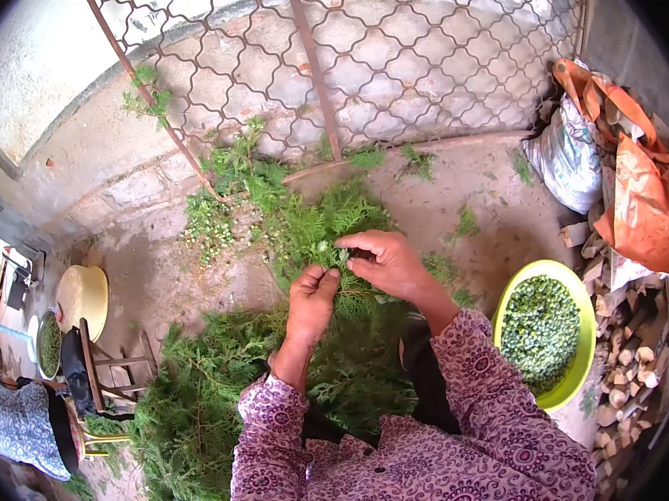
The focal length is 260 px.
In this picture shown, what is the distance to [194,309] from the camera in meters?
0.85

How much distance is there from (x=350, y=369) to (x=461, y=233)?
61.0cm

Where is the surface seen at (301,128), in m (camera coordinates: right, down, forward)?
(-0.124, -0.475, 0.915)

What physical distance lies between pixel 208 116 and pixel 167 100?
227mm

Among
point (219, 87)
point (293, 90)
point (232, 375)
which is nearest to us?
point (232, 375)

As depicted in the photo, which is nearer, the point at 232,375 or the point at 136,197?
the point at 232,375

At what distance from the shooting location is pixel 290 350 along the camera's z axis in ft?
1.01

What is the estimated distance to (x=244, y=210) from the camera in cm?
99.3

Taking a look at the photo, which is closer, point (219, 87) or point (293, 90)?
point (219, 87)

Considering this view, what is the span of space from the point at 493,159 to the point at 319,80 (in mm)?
864

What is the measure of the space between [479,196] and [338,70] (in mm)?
728

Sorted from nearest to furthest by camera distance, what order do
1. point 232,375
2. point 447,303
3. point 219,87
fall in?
point 447,303
point 232,375
point 219,87

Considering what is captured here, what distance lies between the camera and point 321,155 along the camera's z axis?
3.243ft

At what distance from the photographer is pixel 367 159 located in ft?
3.23

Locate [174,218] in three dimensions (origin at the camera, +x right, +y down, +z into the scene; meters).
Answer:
(-0.760, -0.152, 1.050)

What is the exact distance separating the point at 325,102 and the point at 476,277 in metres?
0.79

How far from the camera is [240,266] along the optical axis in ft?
2.95

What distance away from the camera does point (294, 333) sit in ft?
1.02

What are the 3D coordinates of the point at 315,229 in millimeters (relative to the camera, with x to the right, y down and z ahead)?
(-25, -27, 335)

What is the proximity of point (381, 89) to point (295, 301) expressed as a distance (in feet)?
2.82

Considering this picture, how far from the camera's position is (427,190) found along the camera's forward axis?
952 millimetres

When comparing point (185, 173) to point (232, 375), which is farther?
point (185, 173)

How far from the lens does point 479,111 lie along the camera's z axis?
915mm
